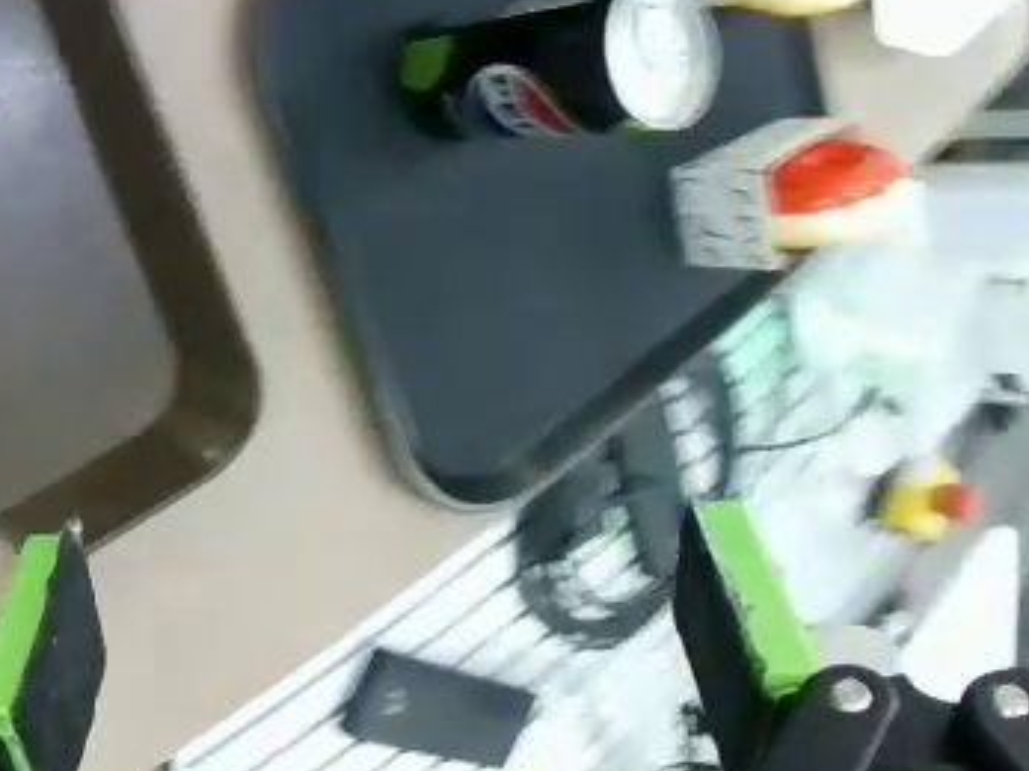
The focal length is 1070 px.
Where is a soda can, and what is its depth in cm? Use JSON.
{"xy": [624, 57], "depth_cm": 33.4}
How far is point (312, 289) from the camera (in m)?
0.412
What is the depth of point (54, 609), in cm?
11.4
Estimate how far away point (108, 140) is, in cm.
35.3
